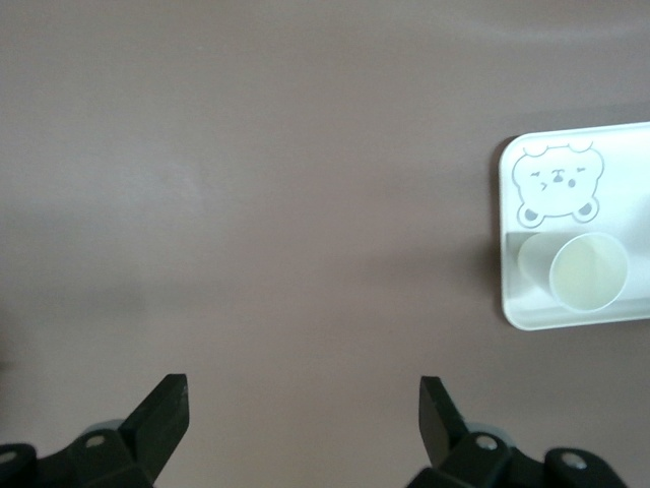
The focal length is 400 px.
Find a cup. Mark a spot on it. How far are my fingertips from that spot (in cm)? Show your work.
Where the fingertips would meet: pixel (303, 397), depth ≈ 16.4 cm
Cup: pixel (581, 269), depth ≈ 37.3 cm
Ahead = object depth − fingertip depth = 37.3 − 16.4 = 20.9 cm
Right of the fingertips ≈ 25.2 cm
Down from the fingertips ≈ -4.2 cm
Straight-line distance = √(ahead² + right² + down²) = √(20.9² + 25.2² + (-4.2)²) = 33.0 cm
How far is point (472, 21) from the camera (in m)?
0.411
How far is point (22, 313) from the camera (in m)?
0.450
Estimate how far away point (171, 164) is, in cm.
42.7
